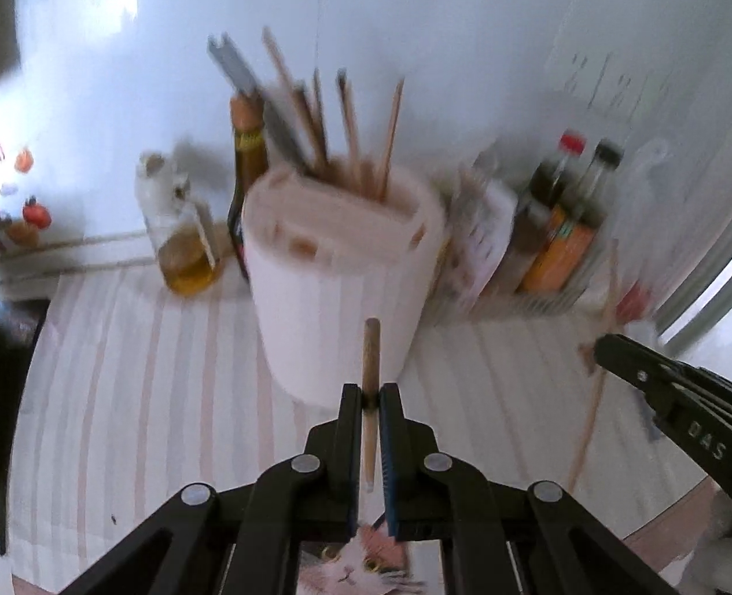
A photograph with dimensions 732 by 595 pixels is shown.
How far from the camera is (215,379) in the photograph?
35.5cm

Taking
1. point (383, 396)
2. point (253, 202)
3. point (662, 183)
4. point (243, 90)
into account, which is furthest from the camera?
point (662, 183)

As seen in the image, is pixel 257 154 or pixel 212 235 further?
pixel 212 235

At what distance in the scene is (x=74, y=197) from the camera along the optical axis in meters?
0.350

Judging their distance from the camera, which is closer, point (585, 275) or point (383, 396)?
point (383, 396)

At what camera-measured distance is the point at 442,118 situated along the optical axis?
367mm

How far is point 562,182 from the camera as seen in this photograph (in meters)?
0.369

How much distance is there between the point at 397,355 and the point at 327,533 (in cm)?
26.2

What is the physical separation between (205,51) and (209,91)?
46mm

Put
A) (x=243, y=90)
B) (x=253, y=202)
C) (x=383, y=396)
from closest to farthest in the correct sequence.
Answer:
(x=383, y=396) < (x=253, y=202) < (x=243, y=90)

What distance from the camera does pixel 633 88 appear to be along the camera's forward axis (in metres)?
0.325

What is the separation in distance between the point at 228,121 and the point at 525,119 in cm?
35.3

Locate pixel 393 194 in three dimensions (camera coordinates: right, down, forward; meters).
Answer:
(0.022, -0.082, 0.276)

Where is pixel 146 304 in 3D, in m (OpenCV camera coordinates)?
(-0.290, 0.009, 0.404)

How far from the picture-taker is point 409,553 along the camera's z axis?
0.262m

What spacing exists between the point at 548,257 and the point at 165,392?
0.473 m

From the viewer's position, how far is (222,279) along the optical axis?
1.445 ft

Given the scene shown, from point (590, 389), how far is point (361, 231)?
0.376 m

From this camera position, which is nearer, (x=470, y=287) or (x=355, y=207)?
(x=355, y=207)

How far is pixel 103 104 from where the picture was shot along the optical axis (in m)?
0.272

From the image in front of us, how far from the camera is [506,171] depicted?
42.1 cm

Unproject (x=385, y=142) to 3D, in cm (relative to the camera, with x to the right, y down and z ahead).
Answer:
(2.2, -18.0, 38.5)

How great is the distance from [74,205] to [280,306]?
1.297ft
